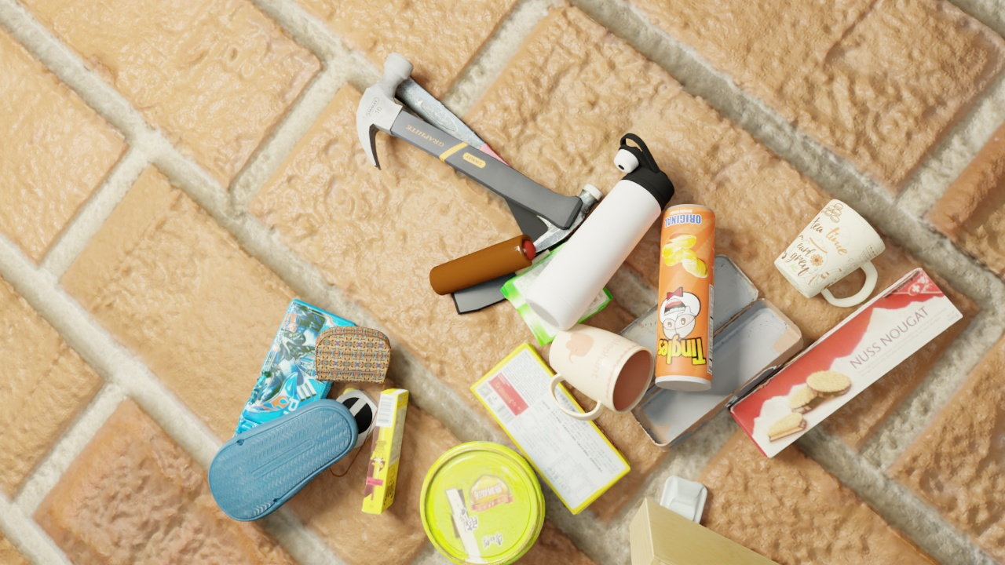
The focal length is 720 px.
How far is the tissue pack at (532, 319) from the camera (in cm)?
89.6
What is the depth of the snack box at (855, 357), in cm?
84.2
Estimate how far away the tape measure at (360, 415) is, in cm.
94.2
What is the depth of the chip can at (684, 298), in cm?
84.2
